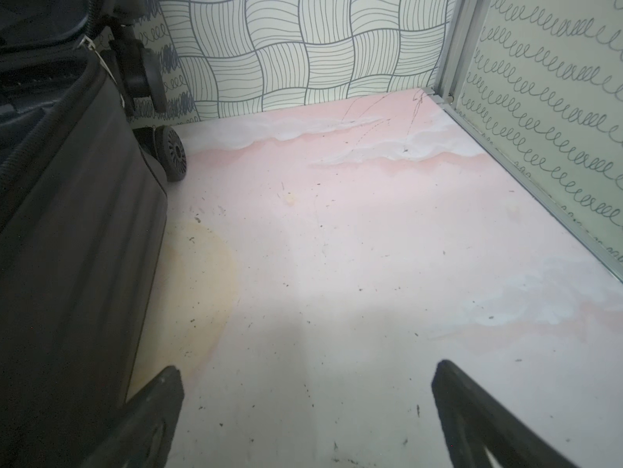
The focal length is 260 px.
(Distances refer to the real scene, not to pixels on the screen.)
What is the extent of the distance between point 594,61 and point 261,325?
360 mm

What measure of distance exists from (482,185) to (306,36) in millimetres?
277

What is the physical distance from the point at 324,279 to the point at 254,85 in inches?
11.88

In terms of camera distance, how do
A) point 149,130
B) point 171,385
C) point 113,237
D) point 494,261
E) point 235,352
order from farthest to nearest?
point 149,130 > point 494,261 > point 235,352 > point 113,237 > point 171,385

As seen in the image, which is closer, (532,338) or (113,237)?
(113,237)

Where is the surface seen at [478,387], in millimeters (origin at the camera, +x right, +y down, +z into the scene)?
(50, 43, 81)

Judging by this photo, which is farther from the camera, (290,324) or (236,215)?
(236,215)

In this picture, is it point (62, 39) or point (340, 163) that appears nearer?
point (62, 39)

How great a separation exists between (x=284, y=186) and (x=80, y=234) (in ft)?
0.58

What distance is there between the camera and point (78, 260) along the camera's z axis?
12.0 centimetres

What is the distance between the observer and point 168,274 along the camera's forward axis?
8.25 inches

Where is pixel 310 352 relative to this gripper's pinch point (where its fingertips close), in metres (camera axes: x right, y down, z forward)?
(0.002, 0.021, 0.073)

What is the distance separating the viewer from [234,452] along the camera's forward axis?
5.45 inches

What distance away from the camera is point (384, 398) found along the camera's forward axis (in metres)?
0.15

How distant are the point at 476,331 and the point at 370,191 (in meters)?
0.14

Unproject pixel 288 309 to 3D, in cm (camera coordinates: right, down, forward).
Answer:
(-1.7, 5.0, 18.8)

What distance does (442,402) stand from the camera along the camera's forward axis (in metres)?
0.09

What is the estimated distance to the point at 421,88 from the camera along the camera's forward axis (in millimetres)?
423

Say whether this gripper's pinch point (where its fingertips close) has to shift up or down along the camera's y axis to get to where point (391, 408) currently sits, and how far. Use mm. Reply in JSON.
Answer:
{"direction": "down", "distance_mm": 41}

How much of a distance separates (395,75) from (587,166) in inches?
10.15

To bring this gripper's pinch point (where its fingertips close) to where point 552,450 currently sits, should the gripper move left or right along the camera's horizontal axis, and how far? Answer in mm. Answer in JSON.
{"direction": "right", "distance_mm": 57}

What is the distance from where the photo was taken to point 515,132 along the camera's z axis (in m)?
0.33

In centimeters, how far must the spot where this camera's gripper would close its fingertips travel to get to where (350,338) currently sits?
8.4

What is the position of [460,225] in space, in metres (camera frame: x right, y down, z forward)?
(0.128, -0.007, 0.231)

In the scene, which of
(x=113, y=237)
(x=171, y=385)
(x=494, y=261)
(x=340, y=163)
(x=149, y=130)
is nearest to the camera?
(x=171, y=385)

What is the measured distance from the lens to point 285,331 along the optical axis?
0.18m

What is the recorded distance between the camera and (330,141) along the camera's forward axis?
1.059 feet
